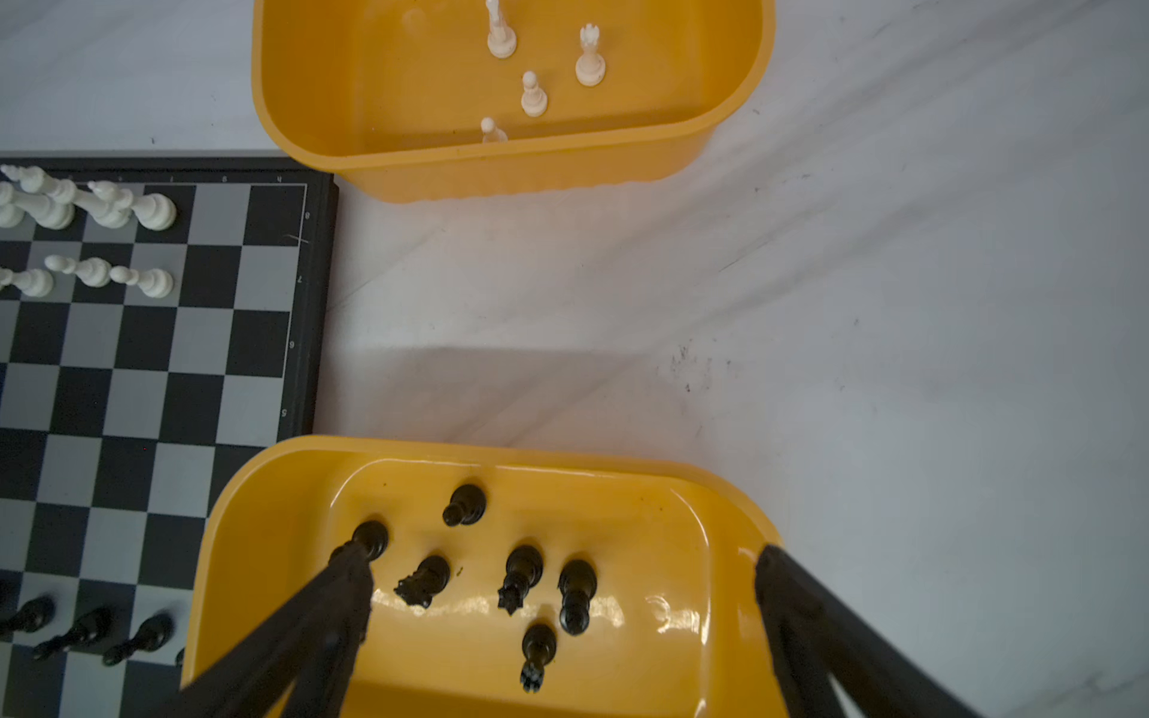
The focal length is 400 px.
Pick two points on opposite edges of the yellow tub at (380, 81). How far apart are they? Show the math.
Physical size: about 22.5 cm
Edge pixels: (254, 101), (744, 101)
Size in the image = 744 - 254 = 490 px
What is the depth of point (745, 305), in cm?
22.5
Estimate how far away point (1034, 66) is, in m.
0.223
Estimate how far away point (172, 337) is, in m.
0.232
